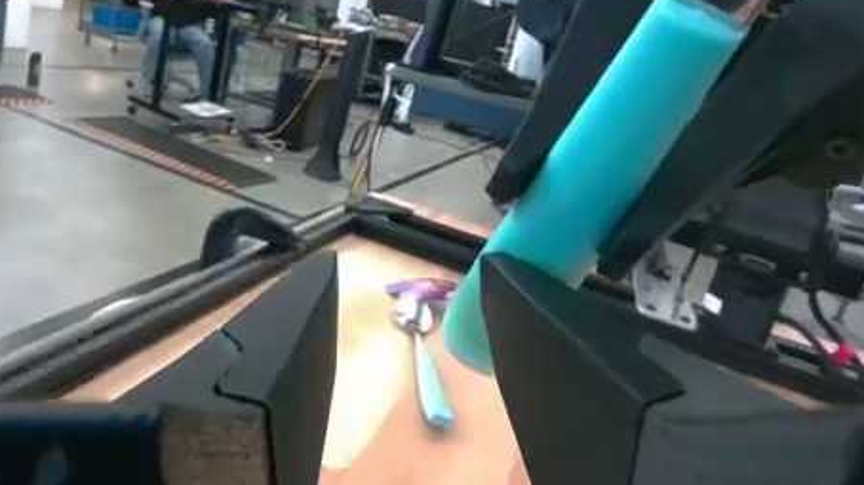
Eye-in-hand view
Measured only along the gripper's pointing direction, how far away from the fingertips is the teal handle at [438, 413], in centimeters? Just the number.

18.8

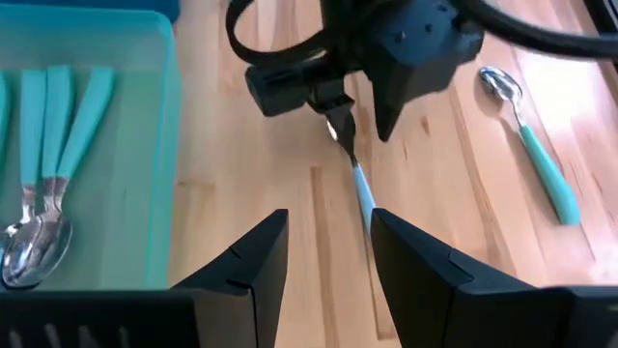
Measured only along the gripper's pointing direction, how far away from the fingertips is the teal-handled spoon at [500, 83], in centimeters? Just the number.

27.3

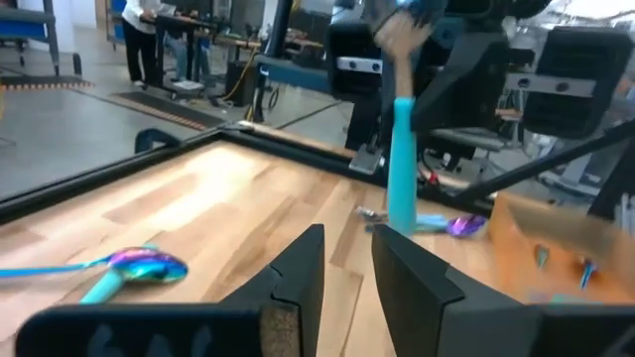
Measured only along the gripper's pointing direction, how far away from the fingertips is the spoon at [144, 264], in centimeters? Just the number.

15.1

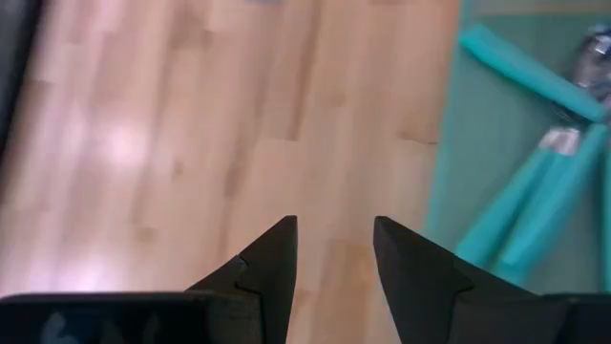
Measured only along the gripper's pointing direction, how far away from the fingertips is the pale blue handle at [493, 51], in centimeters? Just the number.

15.3

